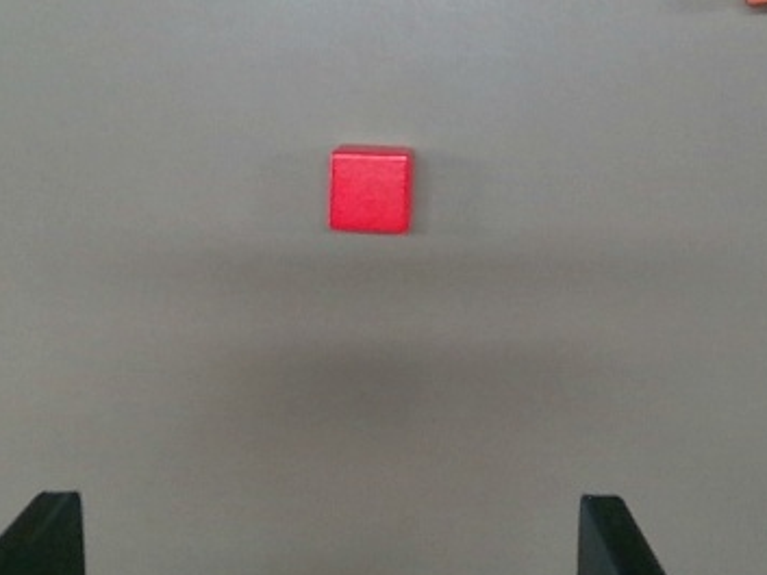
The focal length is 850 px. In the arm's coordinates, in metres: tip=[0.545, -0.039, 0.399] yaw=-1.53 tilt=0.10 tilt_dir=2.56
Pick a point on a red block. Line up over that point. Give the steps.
Red block: pixel (372, 176)
Where the gripper would land: (405, 197)
Error right in the picture ≈ -0.021 m
Error up in the picture ≈ 0.012 m
Picture right, in the arm's axes = (cos(yaw), sin(yaw)) = (cos(-1.53), sin(-1.53)) = (0.041, -0.999)
Picture up, in the arm's axes = (-sin(yaw), cos(yaw)) = (0.999, 0.041)
Move = error right × picture right + error up × picture up = -0.021 × (0.041, -0.999) + 0.012 × (0.999, 0.041) = (0.011, 0.021) m
New position = tip + move = (0.545, -0.039) + (0.011, 0.021) = (0.556, -0.018) m
Distance to move = √(0.011² + 0.021²) = 0.024 m
Lined up before the move (within 0.02 m)? 0.024 ≥ 0.02, so no
